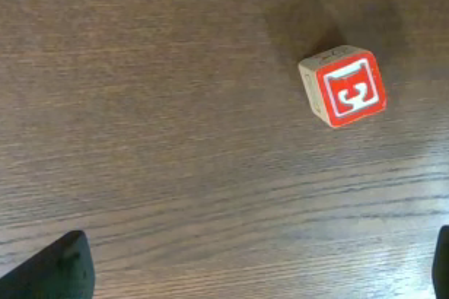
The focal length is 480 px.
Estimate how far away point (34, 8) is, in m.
0.22
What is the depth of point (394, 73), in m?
0.26
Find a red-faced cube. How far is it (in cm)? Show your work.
Pixel: (341, 78)
Endpoints: (307, 97), (379, 73)
Size in the image = sqrt((379 - 307)**2 + (97 - 73)**2) = 76 px
Physical size ~ 3.7 cm
Distance = focal length * physical size / size in the image = 480 * 3.7 / 76 = 23.4 cm
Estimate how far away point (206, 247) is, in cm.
25.8
